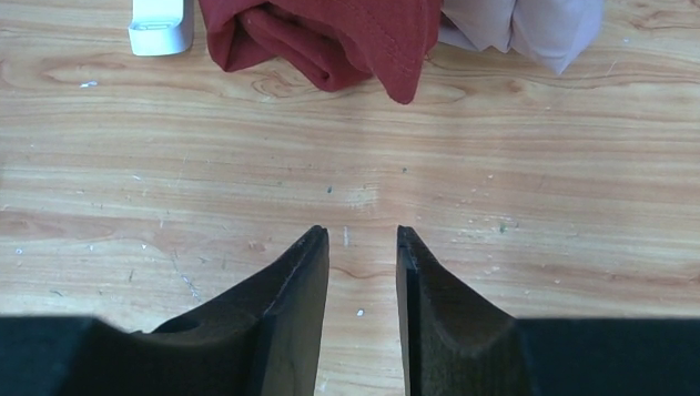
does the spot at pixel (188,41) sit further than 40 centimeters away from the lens No.
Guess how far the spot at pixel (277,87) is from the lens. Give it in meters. 0.290 meters.
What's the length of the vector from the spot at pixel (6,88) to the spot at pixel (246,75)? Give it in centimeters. 14.3 centimeters.
